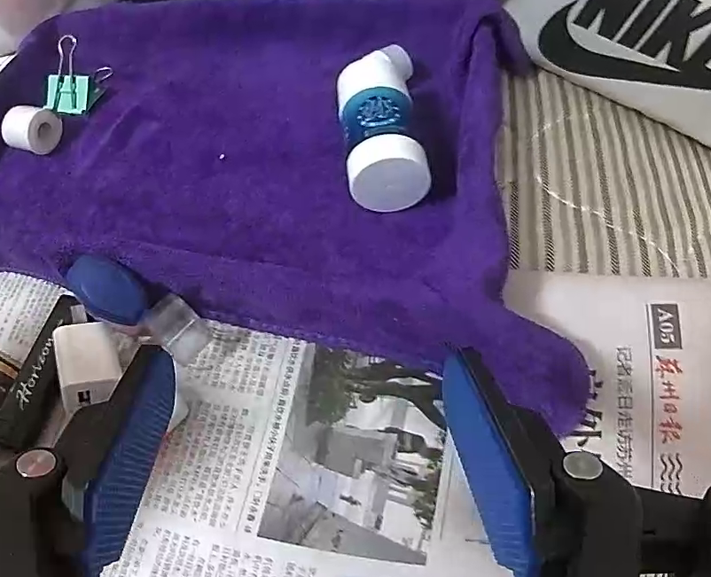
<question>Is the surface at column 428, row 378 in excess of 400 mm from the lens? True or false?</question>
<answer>false</answer>
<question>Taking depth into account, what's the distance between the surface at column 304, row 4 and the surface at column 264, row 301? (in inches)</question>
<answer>The distance is about 8.2 in.</answer>
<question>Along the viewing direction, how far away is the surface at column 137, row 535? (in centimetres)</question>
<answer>Somewhere near 18.1 cm.</answer>
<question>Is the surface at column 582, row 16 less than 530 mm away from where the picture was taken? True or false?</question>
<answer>true</answer>
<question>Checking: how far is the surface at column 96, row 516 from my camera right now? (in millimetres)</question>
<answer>Looks like 70 mm.</answer>
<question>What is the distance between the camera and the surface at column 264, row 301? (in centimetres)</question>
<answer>Approximately 20.4 cm.</answer>
